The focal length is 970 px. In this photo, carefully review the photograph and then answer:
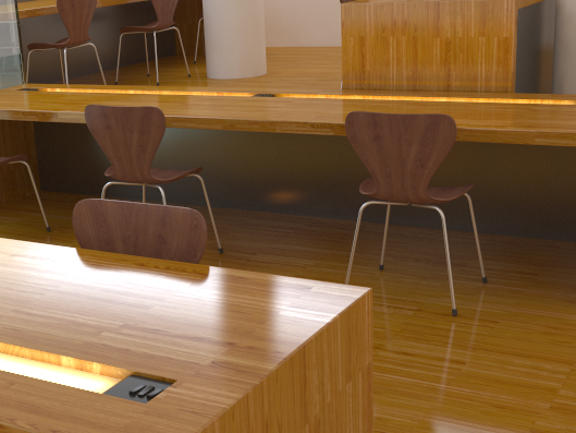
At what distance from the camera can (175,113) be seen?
4.05 meters

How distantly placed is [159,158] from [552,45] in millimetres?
1986

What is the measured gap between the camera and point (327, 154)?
14.9 ft

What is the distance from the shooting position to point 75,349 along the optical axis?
1.67 m

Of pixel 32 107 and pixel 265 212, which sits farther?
pixel 265 212

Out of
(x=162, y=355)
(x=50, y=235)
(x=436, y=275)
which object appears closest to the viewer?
(x=162, y=355)

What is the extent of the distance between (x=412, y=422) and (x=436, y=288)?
1.07 metres

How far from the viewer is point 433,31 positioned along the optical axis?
13.9 feet

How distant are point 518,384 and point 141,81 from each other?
15.2ft

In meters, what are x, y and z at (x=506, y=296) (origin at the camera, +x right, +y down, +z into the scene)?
(0.78, 0.29, 3.56)

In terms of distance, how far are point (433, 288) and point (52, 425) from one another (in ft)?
7.98

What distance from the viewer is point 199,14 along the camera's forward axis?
302 inches

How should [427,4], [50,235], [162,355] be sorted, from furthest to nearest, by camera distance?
[50,235] > [427,4] > [162,355]

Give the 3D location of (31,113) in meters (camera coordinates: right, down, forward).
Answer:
(-1.18, -0.47, 4.35)

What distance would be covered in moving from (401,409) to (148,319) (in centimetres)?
114

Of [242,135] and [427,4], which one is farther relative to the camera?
[242,135]

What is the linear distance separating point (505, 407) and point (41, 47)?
408 centimetres

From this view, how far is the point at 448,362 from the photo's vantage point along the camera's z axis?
3.03 m

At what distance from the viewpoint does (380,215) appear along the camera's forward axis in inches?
177

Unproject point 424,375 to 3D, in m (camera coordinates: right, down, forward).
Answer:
(0.40, 0.48, 2.94)

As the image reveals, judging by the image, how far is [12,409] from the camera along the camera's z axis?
1.45m

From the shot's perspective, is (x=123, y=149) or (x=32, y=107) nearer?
(x=123, y=149)

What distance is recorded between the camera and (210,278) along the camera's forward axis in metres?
2.02
